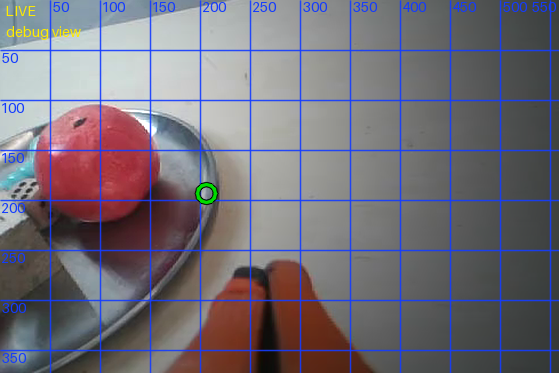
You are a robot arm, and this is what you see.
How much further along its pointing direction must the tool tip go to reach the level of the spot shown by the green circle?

about 26.8 cm

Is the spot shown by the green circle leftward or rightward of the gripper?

left

